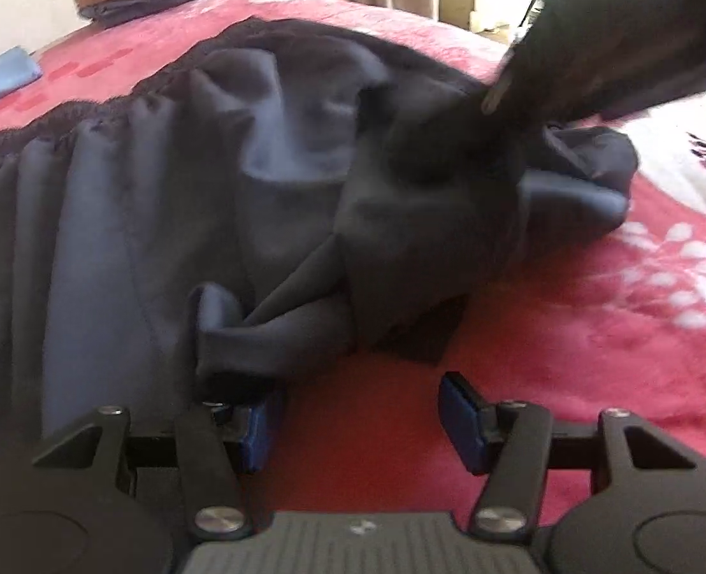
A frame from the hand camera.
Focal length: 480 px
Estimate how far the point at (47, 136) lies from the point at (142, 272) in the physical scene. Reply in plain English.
About 7.1 inches.
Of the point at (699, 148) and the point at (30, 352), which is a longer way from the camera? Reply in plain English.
The point at (699, 148), it's more distant.
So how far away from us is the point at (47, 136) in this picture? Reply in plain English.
11.0 inches or so.
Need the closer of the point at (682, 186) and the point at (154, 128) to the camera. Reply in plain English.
I'd say the point at (682, 186).
